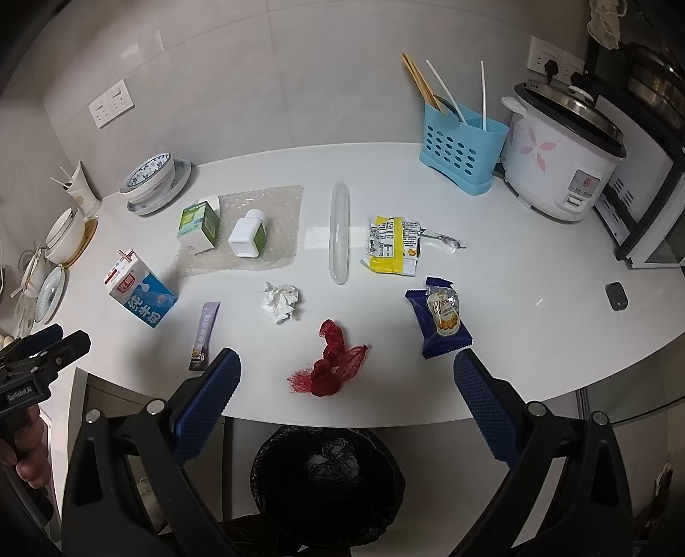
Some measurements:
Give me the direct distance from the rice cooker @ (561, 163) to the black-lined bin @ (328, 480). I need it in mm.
Straight line: 867 mm.
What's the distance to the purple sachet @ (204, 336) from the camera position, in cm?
Approximately 30.8 cm.
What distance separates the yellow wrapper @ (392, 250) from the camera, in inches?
It's about 13.9 in away.
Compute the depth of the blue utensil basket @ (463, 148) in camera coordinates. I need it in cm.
Its depth is about 38.3 cm.
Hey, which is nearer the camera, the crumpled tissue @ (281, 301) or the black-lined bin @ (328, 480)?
the crumpled tissue
